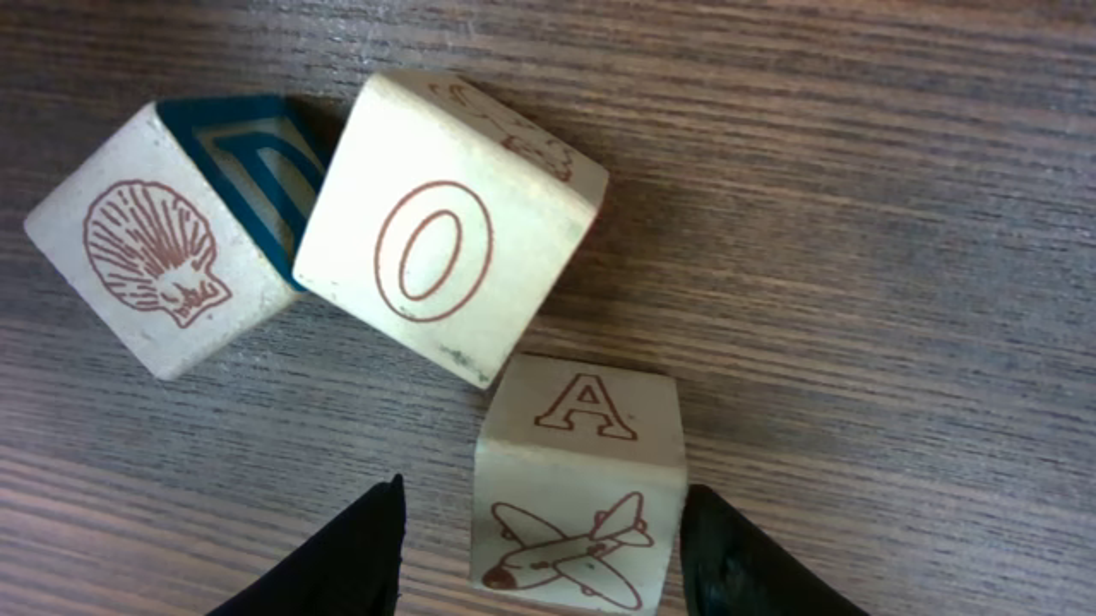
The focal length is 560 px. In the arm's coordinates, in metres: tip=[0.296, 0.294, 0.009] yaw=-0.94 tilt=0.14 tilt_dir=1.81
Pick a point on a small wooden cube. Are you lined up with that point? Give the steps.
Small wooden cube: pixel (579, 447)
Going straight down, the gripper lands at: (541, 510)
Gap right in the image ≈ 0.007 m
Gap up in the image ≈ 0.018 m
Image right, in the arm's axes = (cos(yaw), sin(yaw)) = (cos(-0.94), sin(-0.94)) = (0.590, -0.808)
Image up, in the arm's axes = (-sin(yaw), cos(yaw)) = (0.808, 0.590)
Move = gap right * image right + gap up * image up = 0.007 * (0.590, -0.808) + 0.018 * (0.808, 0.590) = (0.019, 0.005) m
Goal = tip + move = (0.296, 0.294) + (0.019, 0.005) = (0.315, 0.299) m
Length of the move = sqrt(0.019^2 + 0.005^2) = 0.01965 m
Lined up (within 0.02 m)? 0.01965 < 0.02, so yes
